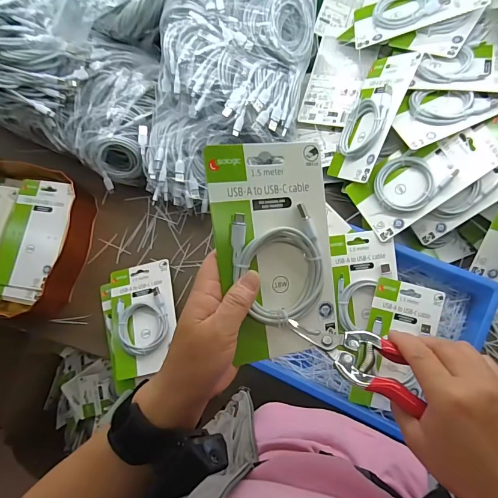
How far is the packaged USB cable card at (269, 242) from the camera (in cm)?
30.1
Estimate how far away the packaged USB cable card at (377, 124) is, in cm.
51.5
